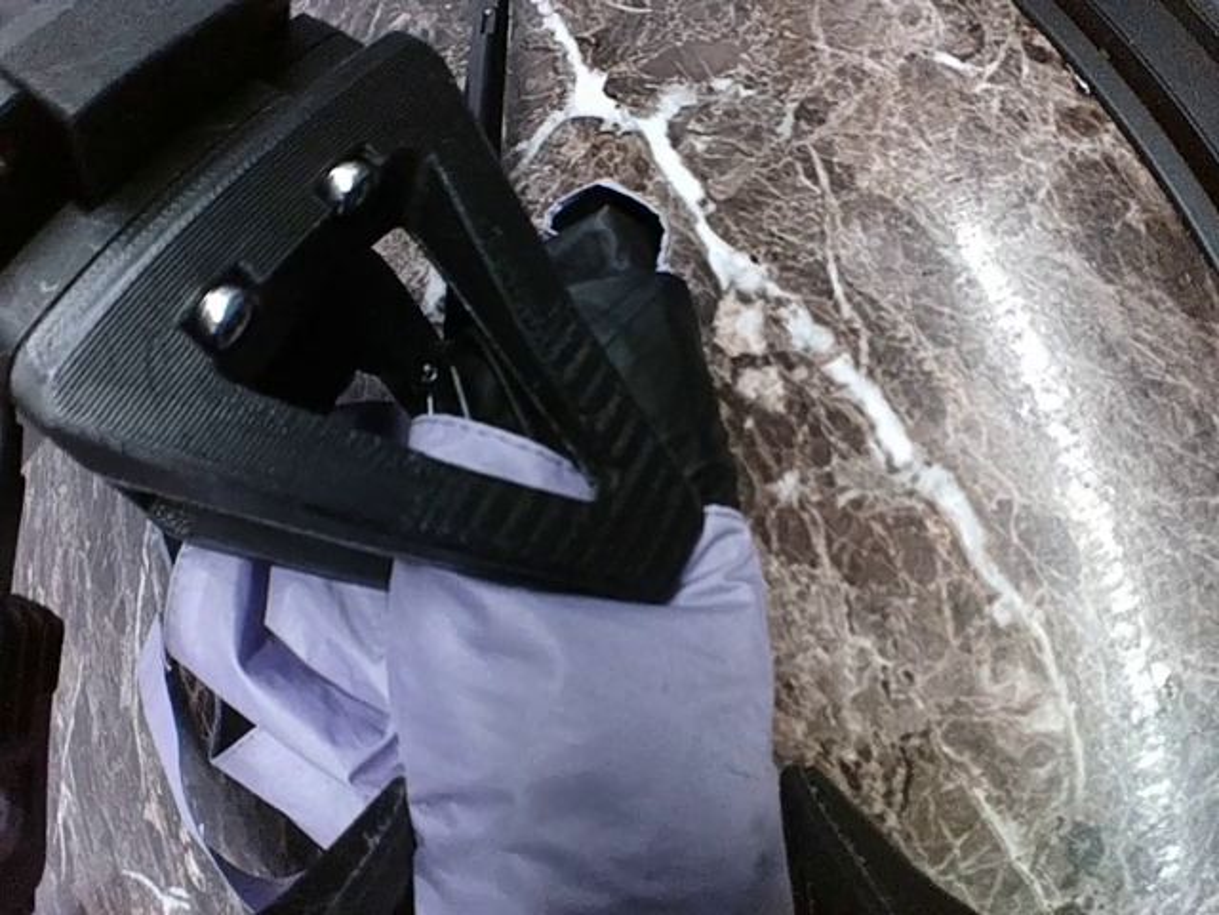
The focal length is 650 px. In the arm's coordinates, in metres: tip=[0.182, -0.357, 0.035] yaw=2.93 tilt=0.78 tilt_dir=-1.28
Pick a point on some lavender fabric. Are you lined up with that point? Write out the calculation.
Lavender fabric: at (578, 742)
Spot straight below the gripper: (609, 806)
Error right in the picture: about 0.005 m, after correcting for the viewing angle (in raw pixels, the point is left of the landing spot)
Error up in the picture: about 0.015 m
Picture right, in the arm's axes = (cos(yaw), sin(yaw)) = (cos(2.93), sin(2.93)) = (-0.978, 0.210)
Picture up, in the arm's axes = (-sin(yaw), cos(yaw)) = (-0.210, -0.978)
Move = error right * picture right + error up * picture up = 0.005 * (-0.978, 0.210) + 0.015 * (-0.210, -0.978) = (-0.008, -0.014) m
Target = tip + move = (0.182, -0.357) + (-0.008, -0.014) = (0.174, -0.371) m
Distance to move = sqrt((-0.008)^2 + (-0.014)^2) = 0.016 m
Lined up (within 0.02 m)? 0.016 < 0.02, so yes
